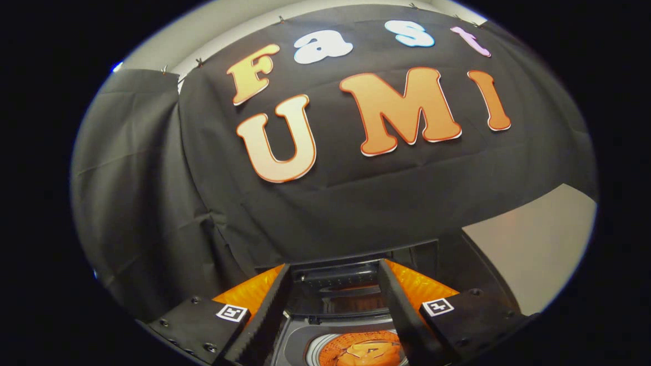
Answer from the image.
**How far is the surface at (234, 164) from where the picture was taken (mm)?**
663 millimeters

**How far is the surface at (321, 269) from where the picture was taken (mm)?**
299 millimeters

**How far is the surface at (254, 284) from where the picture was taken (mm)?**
99 millimeters

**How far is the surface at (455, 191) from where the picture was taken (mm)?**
483 millimeters

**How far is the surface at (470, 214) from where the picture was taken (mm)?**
479 millimeters

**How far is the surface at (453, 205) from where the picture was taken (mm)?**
493 millimeters

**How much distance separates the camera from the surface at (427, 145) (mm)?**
480 millimeters

